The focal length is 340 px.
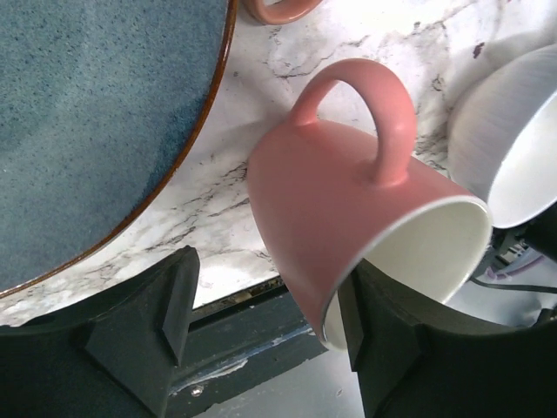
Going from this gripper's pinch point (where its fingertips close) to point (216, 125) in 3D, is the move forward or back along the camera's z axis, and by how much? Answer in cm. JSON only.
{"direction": "forward", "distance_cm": 2.2}

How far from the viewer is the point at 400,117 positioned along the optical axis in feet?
0.33

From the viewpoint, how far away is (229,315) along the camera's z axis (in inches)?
10.58

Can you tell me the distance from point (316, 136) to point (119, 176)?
0.267 feet

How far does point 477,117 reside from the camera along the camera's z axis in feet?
0.66

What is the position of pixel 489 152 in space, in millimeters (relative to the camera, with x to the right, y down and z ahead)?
(118, -34, 192)

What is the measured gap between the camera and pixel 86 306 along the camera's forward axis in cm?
8.3

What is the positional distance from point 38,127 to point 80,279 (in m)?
0.11

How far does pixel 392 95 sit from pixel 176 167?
0.235 feet

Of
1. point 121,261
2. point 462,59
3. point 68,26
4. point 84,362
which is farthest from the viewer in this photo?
point 462,59

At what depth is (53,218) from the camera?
4.43 inches

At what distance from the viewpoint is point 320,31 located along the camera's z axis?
0.546ft

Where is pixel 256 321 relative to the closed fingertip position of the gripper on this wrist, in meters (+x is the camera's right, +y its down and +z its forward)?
(-0.014, 0.072, 0.138)

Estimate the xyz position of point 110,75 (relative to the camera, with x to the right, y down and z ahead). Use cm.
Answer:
(-5.1, -4.1, 10.0)

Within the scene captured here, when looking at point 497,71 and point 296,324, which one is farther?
point 296,324

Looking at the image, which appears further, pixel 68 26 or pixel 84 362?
pixel 68 26

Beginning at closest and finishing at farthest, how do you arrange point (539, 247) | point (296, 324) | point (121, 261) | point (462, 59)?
point (121, 261) < point (462, 59) < point (296, 324) < point (539, 247)

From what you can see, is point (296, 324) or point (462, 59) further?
point (296, 324)

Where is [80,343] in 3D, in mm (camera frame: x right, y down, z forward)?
(-37, 24, 62)

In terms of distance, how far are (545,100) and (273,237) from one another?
15.4 cm

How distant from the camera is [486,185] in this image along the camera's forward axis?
19.7cm

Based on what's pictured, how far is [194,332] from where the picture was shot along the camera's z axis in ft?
0.85

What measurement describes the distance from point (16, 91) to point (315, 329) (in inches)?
4.75

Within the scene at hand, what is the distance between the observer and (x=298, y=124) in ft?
0.53

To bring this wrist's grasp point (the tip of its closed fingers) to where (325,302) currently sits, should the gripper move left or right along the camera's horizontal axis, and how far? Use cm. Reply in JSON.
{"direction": "right", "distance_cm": 2.1}

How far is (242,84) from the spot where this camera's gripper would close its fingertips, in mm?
83
